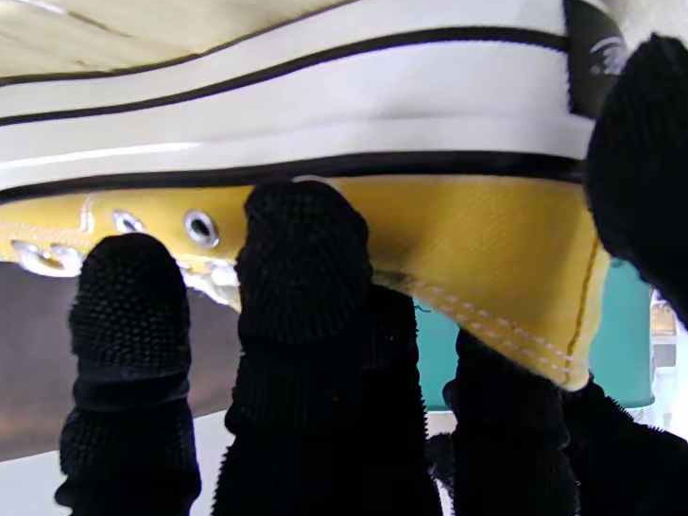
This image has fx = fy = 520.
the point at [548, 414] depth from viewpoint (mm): 110
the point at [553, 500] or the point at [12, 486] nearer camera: point at [553, 500]
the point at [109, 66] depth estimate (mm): 135
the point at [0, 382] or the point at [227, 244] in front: point at [227, 244]
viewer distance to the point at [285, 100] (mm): 108
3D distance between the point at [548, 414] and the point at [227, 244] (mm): 81
